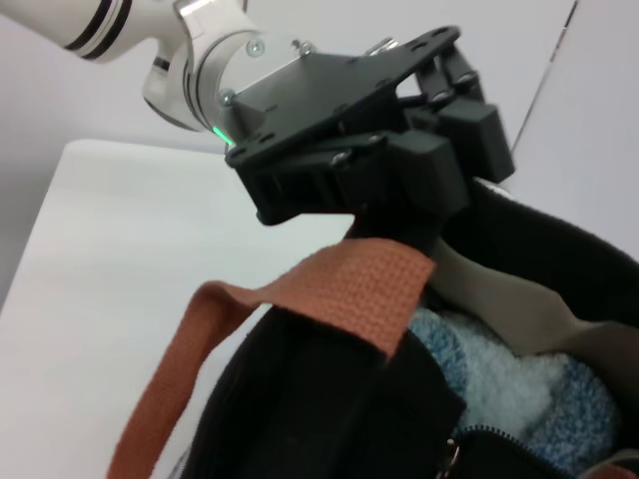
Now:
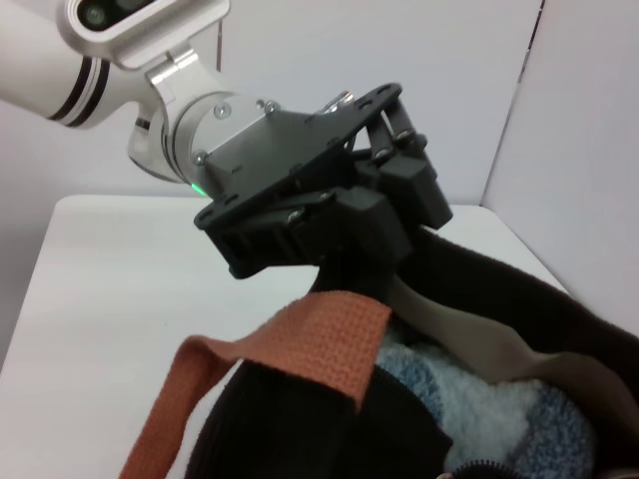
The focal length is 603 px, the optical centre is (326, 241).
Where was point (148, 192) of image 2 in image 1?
[158, 142]
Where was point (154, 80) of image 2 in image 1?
[183, 11]
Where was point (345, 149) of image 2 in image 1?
[395, 93]
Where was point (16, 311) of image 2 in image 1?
[17, 255]
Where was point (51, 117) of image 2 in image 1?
[67, 46]
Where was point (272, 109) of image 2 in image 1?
[307, 51]
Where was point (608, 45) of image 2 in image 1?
out of view
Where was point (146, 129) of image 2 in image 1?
[165, 69]
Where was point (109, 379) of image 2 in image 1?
[111, 329]
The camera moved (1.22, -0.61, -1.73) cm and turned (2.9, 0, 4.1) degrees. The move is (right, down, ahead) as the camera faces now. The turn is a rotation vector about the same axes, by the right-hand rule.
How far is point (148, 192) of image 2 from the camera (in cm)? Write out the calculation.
Same point in image 1: (158, 142)
Lens distortion: small
Corrected for the turn = (158, 142) rotated by (-2.9, 0, -4.1) degrees = (154, 185)
Disparity in y = 185 - 192 = -7 px, too small to triangulate
Estimated depth ≈ 78.5 cm
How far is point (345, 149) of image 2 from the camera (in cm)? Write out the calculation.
Same point in image 1: (395, 93)
Lens distortion: small
Corrected for the turn = (395, 93) rotated by (-2.9, 0, -4.1) degrees = (385, 120)
Disparity in x = 385 - 345 = 40 px
Pixels from centre = 385 - 326 = 59 px
Depth = (focal length · move right - pixels from centre · move ahead) / disparity = (603 · 1.22 - 59 · (-1.73)) / 40 = (735.66 - (-102.07)) / 40 = 837.73 / 40 = 20.9 cm
